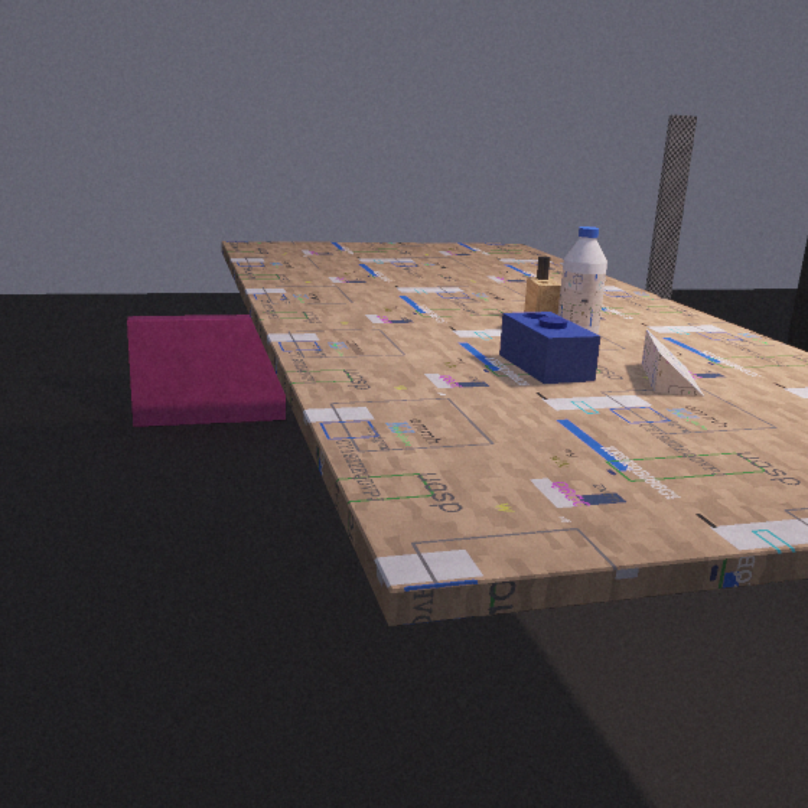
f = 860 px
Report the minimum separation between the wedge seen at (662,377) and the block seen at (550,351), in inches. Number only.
2.8
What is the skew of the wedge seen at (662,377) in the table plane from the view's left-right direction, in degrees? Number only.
82
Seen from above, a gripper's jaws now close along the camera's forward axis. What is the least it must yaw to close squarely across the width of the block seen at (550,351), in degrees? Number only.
72
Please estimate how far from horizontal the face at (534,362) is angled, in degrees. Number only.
90
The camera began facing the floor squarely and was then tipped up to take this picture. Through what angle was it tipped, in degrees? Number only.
71
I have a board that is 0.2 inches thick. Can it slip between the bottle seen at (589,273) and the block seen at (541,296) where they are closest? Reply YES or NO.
YES
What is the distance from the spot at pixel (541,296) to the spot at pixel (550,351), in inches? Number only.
13.1
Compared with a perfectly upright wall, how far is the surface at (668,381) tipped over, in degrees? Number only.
0
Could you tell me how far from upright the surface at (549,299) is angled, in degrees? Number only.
0
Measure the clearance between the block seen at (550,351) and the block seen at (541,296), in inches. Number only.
6.9
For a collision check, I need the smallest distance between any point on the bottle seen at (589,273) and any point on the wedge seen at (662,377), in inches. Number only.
6.1
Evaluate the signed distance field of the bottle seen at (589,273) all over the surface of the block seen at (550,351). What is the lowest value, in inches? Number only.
5.1
